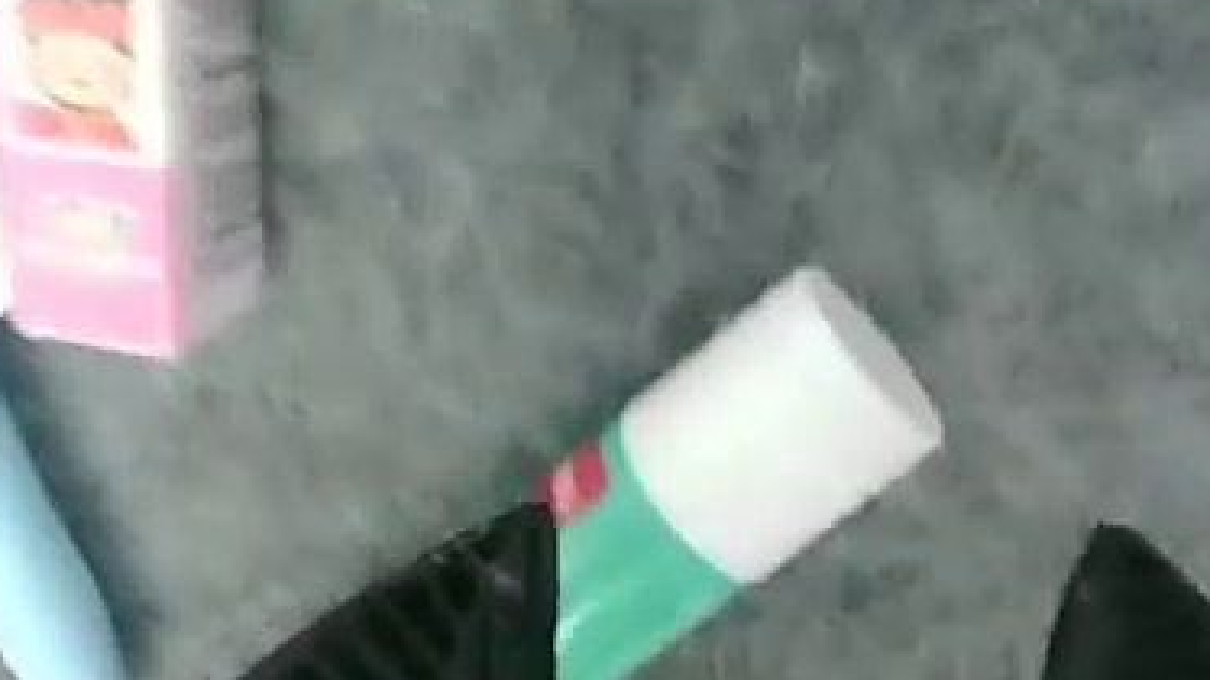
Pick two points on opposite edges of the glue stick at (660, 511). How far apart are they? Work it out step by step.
Physical span ≈ 1.9 cm
Edge pixels: (602, 434), (726, 600)
Apparent span = sqrt((726 - 602)^2 + (600 - 434)^2) = 207 px
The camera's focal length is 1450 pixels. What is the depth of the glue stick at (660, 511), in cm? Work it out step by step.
Depth = focal length * physical span / apparent span = 1450 * 1.9 / 207 = 13.3 cm
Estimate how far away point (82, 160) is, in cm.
12.2
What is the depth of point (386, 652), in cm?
11.1
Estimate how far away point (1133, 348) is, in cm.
13.8
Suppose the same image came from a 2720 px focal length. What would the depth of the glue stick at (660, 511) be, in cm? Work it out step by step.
Depth = focal length * physical span / apparent span = 2720 * 1.9 / 207 = 25.0 cm
